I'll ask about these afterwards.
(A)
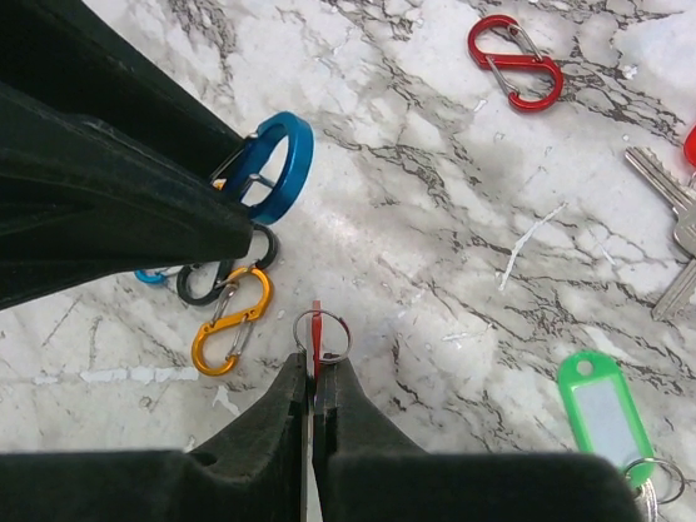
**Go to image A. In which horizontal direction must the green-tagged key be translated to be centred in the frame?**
left

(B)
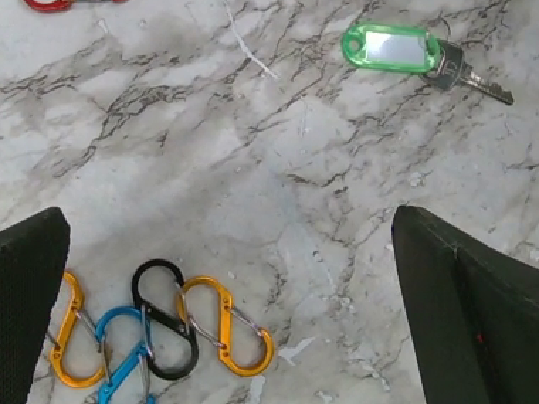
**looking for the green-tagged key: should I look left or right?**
right

